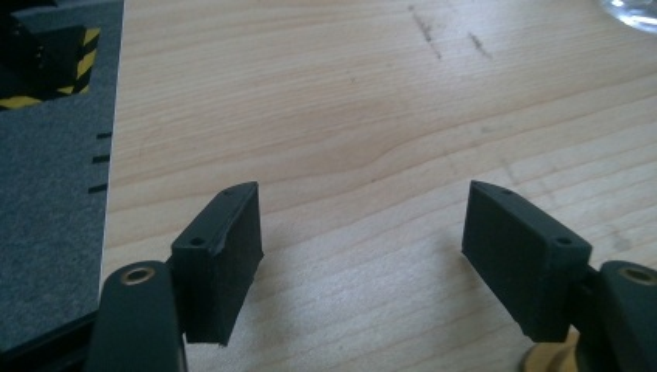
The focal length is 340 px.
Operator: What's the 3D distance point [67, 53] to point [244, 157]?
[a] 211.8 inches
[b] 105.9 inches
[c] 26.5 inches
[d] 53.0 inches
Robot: [d] 53.0 inches
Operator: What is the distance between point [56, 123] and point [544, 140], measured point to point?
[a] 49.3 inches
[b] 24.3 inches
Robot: [a] 49.3 inches
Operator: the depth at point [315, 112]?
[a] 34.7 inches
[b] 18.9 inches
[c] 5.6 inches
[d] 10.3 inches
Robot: [c] 5.6 inches
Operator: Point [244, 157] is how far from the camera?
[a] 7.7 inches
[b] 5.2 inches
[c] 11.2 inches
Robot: [b] 5.2 inches
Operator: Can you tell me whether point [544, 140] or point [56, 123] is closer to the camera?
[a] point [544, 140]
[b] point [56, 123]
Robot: [a] point [544, 140]
